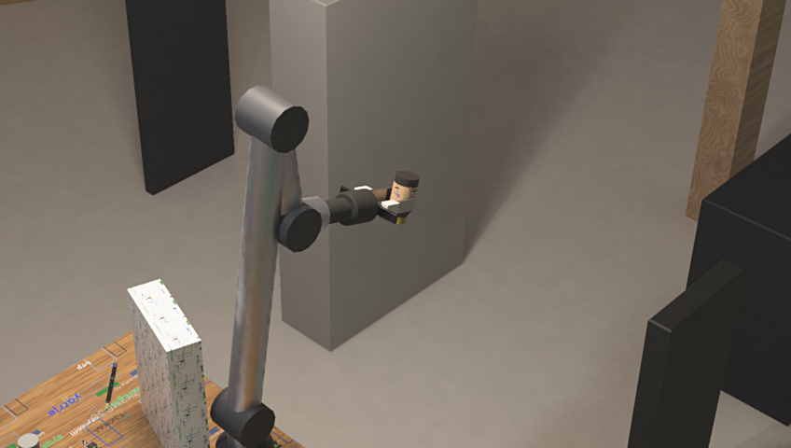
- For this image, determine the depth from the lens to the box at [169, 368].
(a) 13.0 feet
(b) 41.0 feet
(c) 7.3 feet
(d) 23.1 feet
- c
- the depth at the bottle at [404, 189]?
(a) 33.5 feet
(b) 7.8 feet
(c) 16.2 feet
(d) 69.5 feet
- b
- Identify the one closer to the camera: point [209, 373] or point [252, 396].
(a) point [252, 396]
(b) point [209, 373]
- a
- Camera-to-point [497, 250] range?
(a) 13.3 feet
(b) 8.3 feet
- a
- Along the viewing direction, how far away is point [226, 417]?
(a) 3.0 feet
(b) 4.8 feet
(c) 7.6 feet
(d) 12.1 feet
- c
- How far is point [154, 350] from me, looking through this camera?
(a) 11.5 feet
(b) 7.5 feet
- b
